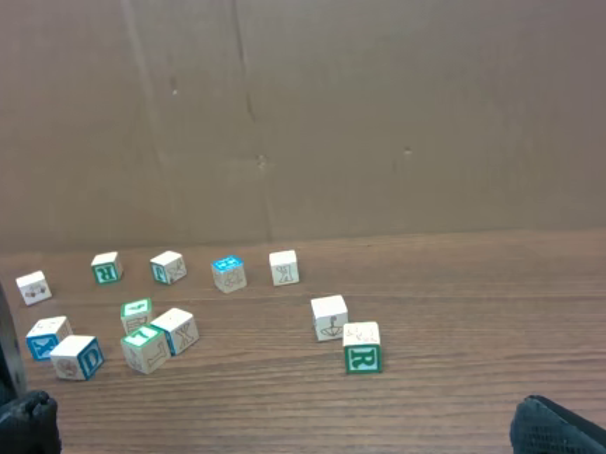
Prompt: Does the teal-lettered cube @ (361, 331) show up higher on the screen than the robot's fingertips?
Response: Yes.

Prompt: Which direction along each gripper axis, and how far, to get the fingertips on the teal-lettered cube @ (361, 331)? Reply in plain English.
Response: Move the gripper 5.3 cm right, 15.2 cm down and 25.1 cm forward.

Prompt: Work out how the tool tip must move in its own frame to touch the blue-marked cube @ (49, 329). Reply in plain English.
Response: The fingertips will meet the blue-marked cube @ (49, 329) after a gripper-frame move of 25.0 cm left, 19.1 cm down and 30.8 cm forward.

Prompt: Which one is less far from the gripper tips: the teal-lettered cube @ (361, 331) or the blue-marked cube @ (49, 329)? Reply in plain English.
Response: Nearer: the teal-lettered cube

